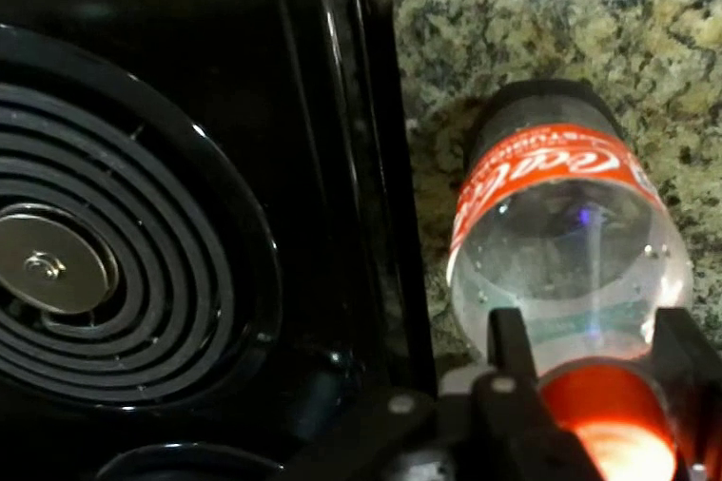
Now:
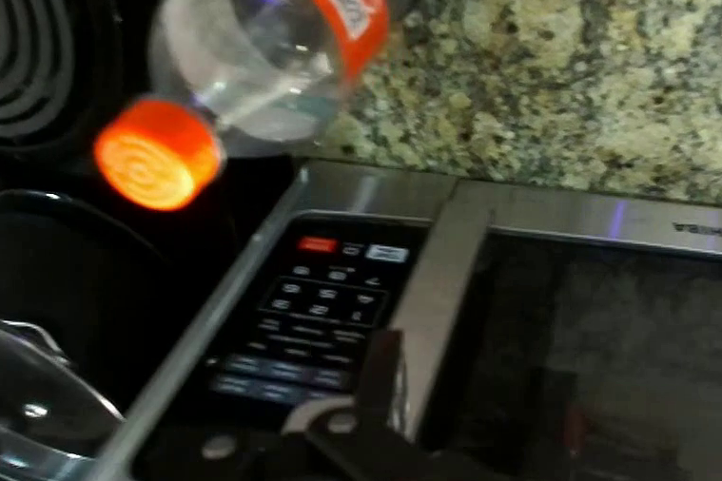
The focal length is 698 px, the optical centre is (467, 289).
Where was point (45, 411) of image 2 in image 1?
out of view
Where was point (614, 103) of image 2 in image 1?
out of view
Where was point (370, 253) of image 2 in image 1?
hidden
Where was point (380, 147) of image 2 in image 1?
hidden
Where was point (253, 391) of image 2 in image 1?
out of view
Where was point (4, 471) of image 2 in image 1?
out of view
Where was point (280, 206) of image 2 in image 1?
hidden
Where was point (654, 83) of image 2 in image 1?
out of view
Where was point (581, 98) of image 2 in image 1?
out of view
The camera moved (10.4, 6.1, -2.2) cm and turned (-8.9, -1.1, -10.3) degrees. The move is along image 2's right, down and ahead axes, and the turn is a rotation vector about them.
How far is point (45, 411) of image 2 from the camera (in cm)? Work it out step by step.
In image 1: out of view, so can't triangulate
Estimated depth ≈ 44.1 cm
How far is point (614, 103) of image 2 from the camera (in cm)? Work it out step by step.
In image 1: out of view, so can't triangulate
Estimated depth ≈ 39.8 cm
